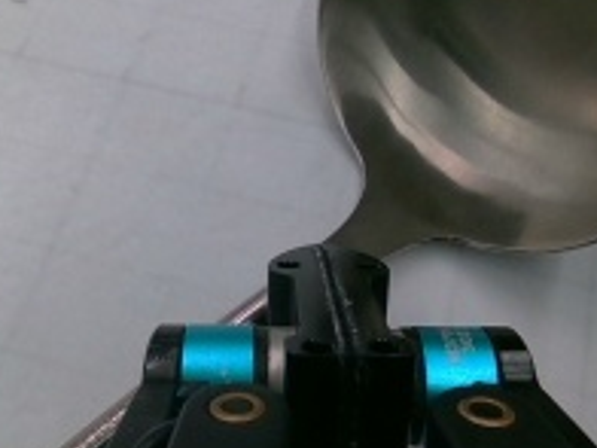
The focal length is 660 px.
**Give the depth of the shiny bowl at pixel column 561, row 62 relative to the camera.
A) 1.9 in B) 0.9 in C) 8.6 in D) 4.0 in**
D) 4.0 in

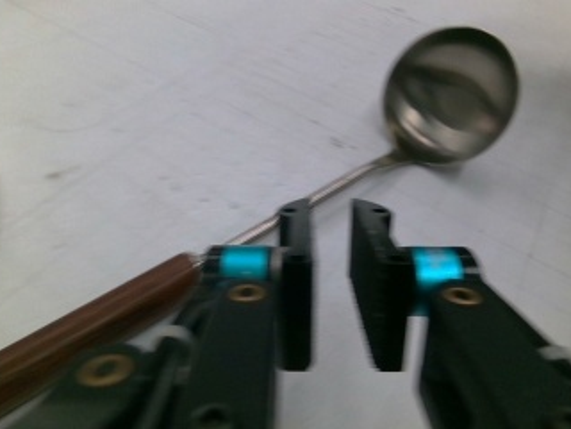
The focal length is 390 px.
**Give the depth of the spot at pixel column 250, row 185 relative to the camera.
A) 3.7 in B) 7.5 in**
B) 7.5 in

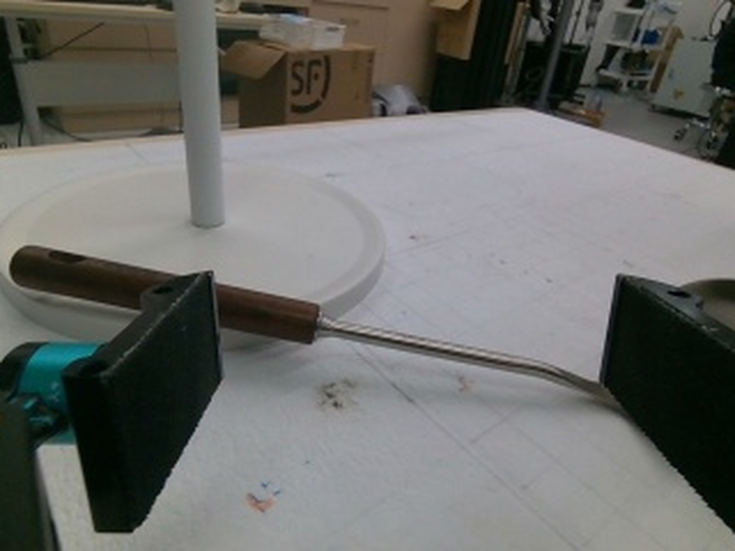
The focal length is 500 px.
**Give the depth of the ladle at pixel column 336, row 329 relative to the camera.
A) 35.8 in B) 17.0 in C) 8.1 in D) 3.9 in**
C) 8.1 in

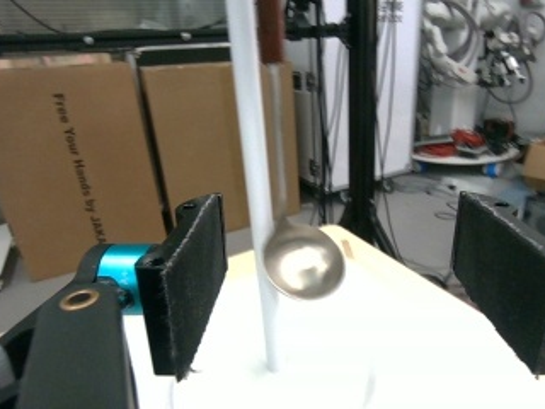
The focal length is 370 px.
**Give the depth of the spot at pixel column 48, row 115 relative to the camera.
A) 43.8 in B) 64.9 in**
B) 64.9 in

